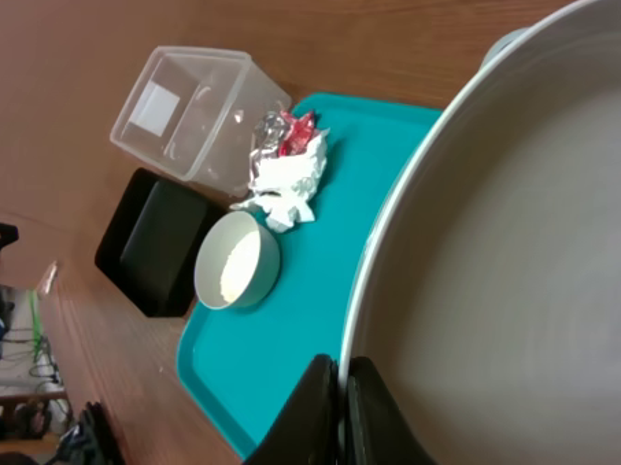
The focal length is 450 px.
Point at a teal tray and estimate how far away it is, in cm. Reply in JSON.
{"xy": [248, 350], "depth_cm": 52.4}
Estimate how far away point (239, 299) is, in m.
0.505
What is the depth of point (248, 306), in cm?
54.9
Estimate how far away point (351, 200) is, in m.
0.502
